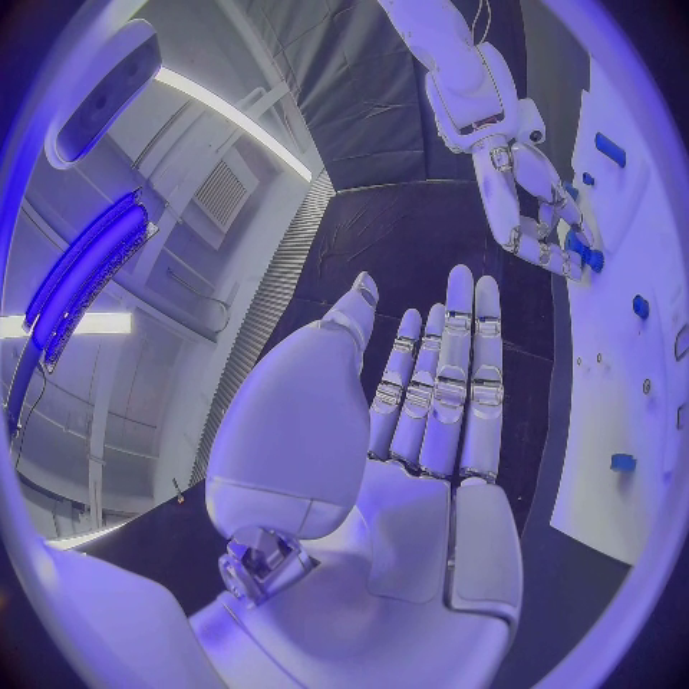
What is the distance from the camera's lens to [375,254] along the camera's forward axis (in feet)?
3.323

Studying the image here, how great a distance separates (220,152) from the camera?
1.353 m

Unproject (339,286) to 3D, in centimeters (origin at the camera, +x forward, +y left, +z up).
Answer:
(106.6, 4.6, 26.7)

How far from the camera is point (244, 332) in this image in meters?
1.451

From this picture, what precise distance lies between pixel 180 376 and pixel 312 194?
1988mm

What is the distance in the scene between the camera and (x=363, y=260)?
1039mm

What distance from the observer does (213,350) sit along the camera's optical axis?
1.569m

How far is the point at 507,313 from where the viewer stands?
0.623 metres

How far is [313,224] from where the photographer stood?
144.9cm

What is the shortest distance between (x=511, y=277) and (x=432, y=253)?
38.3cm

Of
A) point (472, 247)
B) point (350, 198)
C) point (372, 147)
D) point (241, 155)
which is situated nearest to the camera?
point (472, 247)

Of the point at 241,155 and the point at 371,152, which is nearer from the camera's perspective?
the point at 371,152

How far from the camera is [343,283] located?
3.462 feet

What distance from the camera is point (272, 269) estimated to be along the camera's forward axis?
60.70 inches

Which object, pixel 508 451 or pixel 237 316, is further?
pixel 237 316

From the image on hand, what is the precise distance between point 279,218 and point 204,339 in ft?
4.028

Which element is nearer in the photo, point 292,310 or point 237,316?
point 292,310

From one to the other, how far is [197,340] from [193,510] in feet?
4.949

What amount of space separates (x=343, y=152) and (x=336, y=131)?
136mm

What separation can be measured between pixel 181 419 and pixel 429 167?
266.2cm

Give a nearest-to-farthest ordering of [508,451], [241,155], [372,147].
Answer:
1. [508,451]
2. [372,147]
3. [241,155]

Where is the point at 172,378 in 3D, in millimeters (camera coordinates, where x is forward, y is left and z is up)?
(1561, 1854, -275)

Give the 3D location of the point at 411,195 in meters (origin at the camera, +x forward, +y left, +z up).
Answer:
(1.041, -0.396, 0.750)
